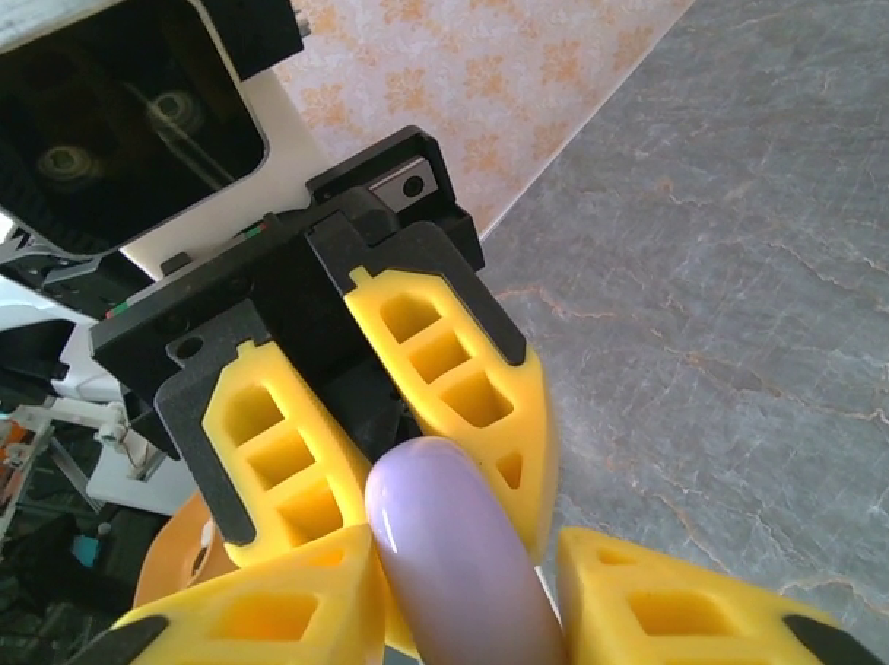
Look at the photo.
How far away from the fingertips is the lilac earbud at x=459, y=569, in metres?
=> About 0.016 m straight-line.
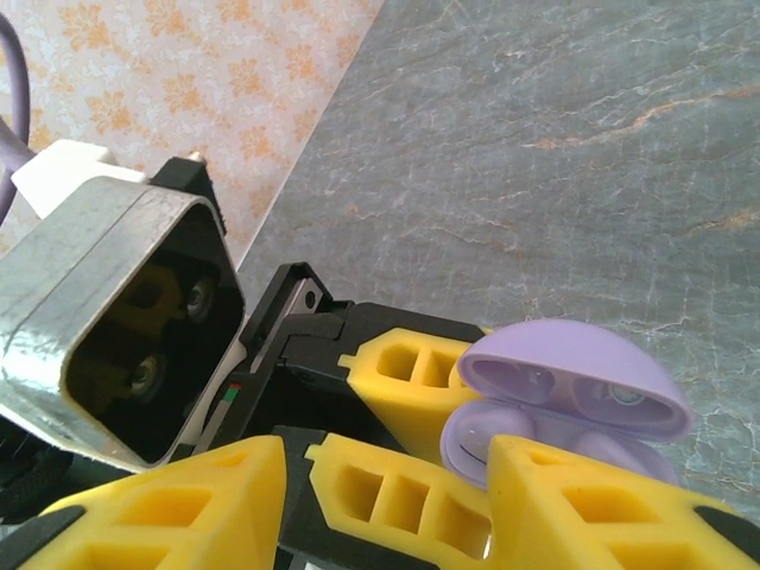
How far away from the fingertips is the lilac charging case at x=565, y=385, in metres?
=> About 0.041 m straight-line.
